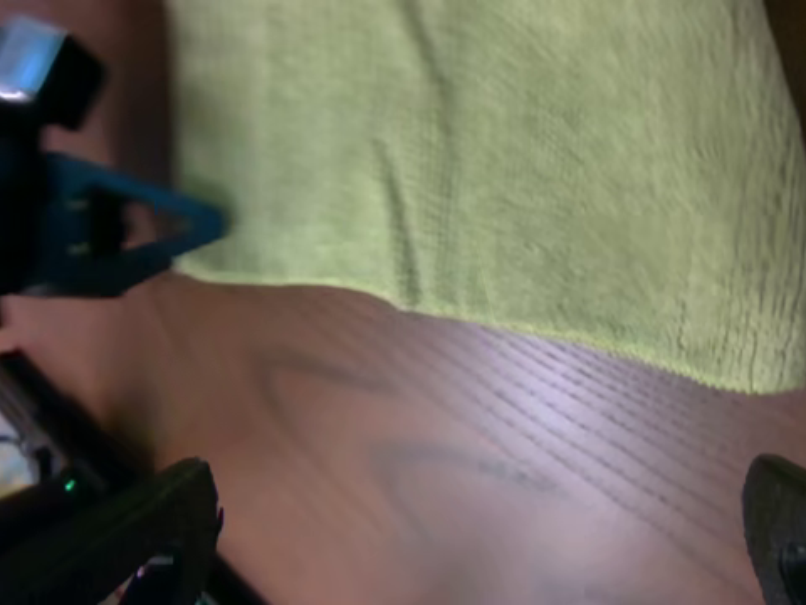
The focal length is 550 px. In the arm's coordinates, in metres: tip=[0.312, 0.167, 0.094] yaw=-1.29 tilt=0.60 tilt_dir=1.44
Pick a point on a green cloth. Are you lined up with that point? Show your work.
Green cloth: pixel (512, 162)
Where the gripper would land if it went straight down: (639, 352)
Gap right in the image: about -0.048 m
Gap up in the image: about 0.063 m
Image right, in the arm's axes = (cos(yaw), sin(yaw)) = (cos(-1.29), sin(-1.29)) = (0.277, -0.961)
Image up, in the arm's axes = (-sin(yaw), cos(yaw)) = (0.961, 0.277)
Move = gap right * image right + gap up * image up = -0.048 * (0.277, -0.961) + 0.063 * (0.961, 0.277) = (0.047, 0.064) m
Goal = tip + move = (0.312, 0.167) + (0.047, 0.064) = (0.359, 0.231) m
Length of the move = sqrt(0.047^2 + 0.064^2) = 0.079 m
Lined up (within 0.02 m)? 0.079 >= 0.02, so no
